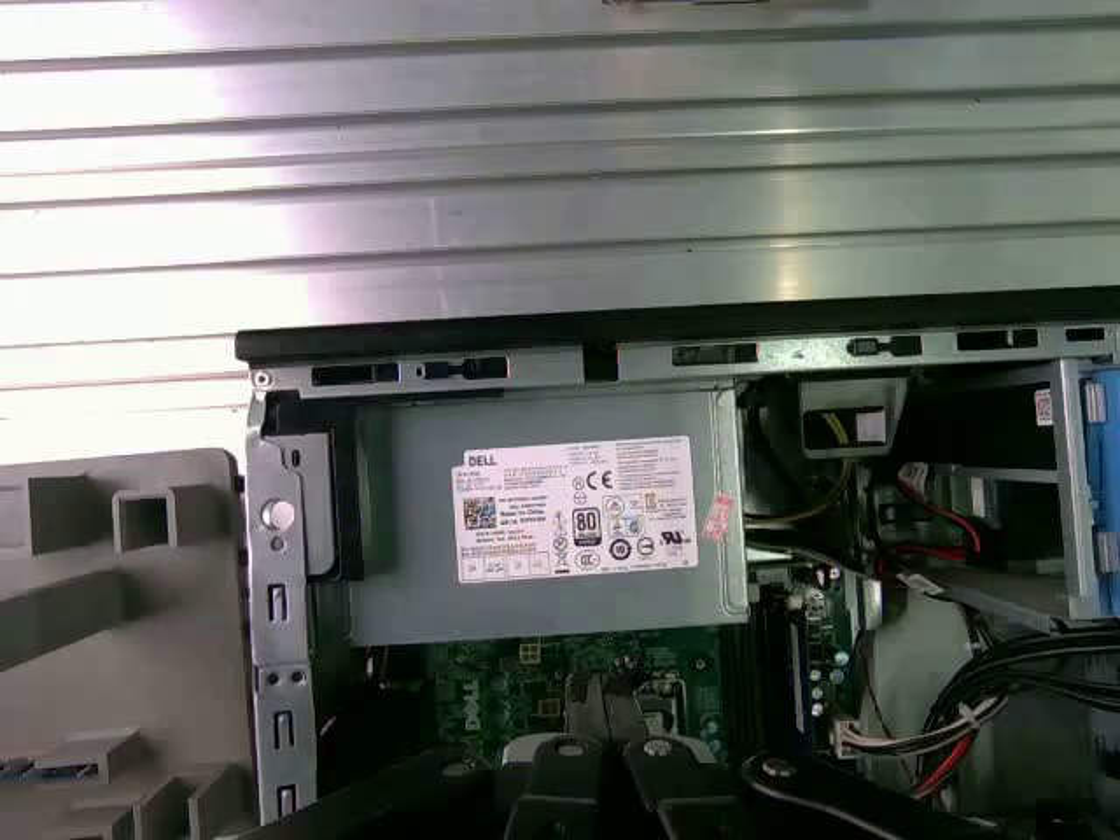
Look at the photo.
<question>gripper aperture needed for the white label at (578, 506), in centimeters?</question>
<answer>4.2</answer>
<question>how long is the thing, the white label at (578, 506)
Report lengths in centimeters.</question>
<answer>7.7</answer>
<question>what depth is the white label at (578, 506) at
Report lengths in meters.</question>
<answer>0.224</answer>
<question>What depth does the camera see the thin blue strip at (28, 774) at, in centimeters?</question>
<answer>34.3</answer>
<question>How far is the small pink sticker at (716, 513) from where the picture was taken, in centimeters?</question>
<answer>22.5</answer>
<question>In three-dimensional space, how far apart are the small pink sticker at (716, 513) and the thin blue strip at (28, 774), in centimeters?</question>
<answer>36.7</answer>
